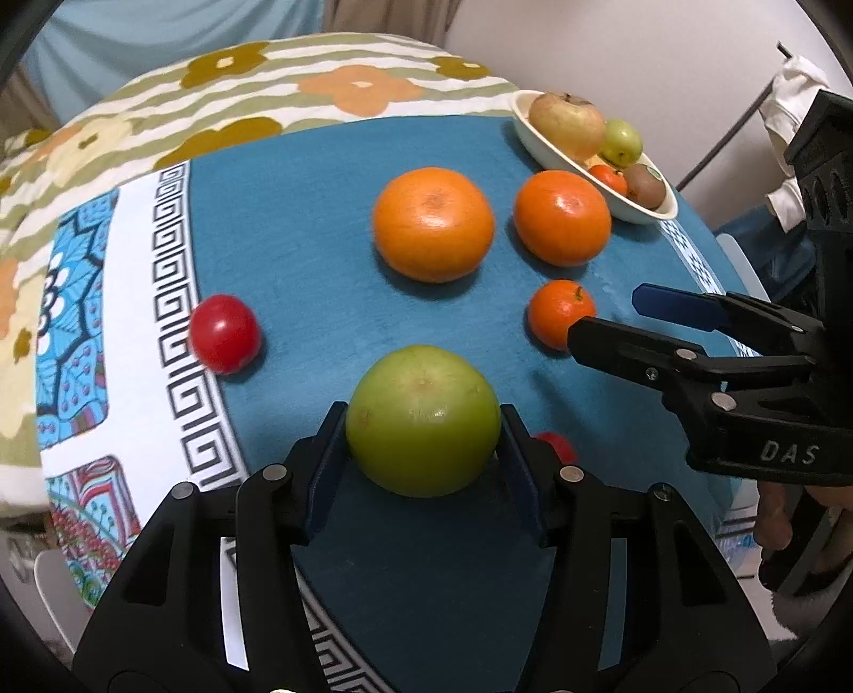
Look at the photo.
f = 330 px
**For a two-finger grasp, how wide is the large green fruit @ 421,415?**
0.047 meters

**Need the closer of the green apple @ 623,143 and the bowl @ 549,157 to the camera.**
the bowl

